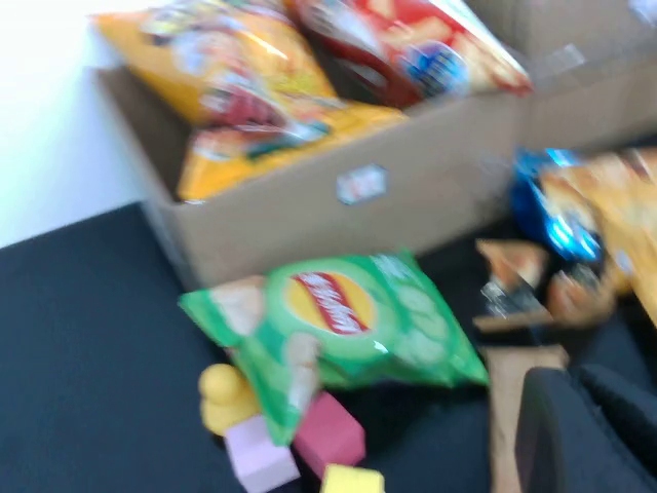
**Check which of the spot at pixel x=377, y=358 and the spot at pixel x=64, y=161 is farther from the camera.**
spot at pixel x=64, y=161

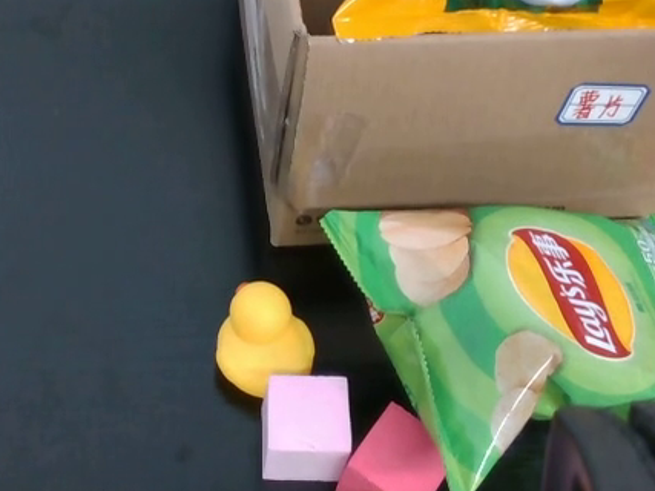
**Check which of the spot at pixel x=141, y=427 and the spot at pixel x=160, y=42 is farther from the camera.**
spot at pixel x=160, y=42

